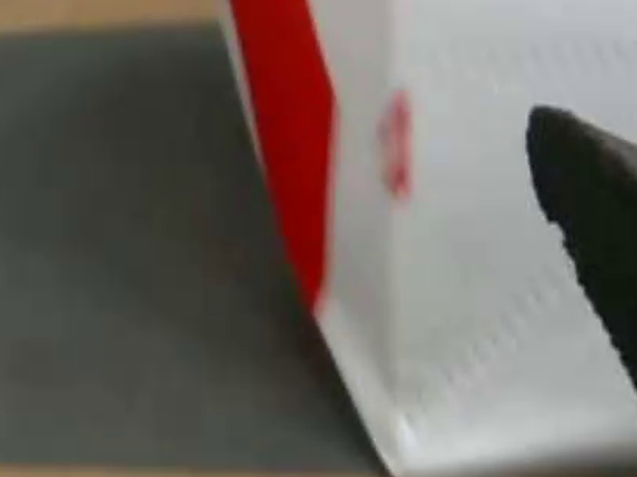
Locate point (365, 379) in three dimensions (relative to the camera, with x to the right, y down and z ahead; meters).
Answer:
(0.014, 0.035, 0.271)

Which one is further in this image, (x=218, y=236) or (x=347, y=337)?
(x=218, y=236)

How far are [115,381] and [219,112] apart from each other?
0.670 ft

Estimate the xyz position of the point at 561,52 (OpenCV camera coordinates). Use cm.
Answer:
(6.7, -4.0, 23.0)

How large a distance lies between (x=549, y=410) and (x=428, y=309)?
4.9 centimetres

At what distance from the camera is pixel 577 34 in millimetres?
228

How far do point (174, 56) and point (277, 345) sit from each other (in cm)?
27.9

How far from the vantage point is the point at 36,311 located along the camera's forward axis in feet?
1.020

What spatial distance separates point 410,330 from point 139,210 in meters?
0.171

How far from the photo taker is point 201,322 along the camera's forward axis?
0.314 metres

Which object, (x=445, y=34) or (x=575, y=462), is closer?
(x=445, y=34)

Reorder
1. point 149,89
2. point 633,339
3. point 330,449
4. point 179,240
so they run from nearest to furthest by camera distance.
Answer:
point 633,339 → point 330,449 → point 179,240 → point 149,89

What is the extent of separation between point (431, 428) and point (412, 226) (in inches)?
2.22

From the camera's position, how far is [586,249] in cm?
12.2

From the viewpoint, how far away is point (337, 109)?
24.2cm

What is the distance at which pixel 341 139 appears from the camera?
246mm

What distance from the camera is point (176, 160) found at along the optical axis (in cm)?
41.3

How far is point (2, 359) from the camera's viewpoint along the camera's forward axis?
0.948 ft

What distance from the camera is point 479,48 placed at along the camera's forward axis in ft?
0.747

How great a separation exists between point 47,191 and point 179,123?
95mm

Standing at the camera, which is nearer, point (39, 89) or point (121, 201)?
point (121, 201)

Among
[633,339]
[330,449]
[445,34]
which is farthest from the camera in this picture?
[330,449]

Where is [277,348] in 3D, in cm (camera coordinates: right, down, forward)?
(-1.8, 3.3, 30.9)
